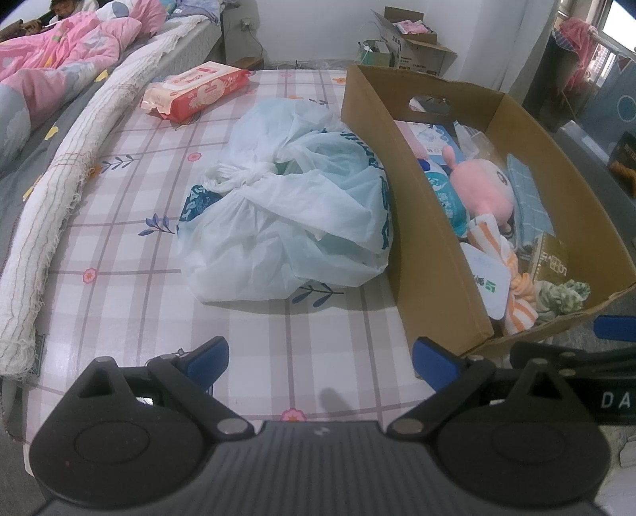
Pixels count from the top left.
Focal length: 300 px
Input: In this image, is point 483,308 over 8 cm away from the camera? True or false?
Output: true
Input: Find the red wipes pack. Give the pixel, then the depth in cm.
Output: 195,91, 40.5 cm
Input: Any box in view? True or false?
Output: true
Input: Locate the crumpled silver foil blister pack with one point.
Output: crumpled silver foil blister pack not found
